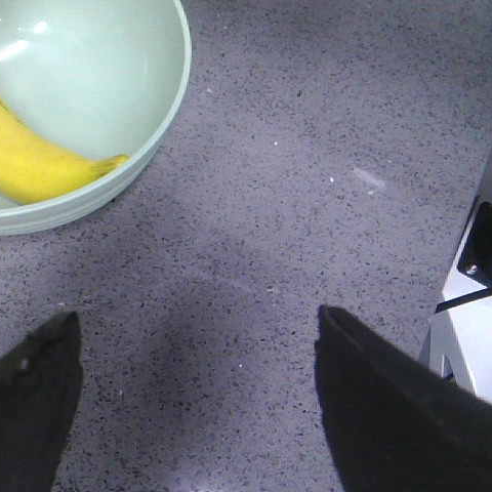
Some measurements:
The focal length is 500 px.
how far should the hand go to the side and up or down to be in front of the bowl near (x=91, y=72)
Left: 2.6 inches, up: 1.9 inches
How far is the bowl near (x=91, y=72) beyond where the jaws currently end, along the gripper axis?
10.0 inches
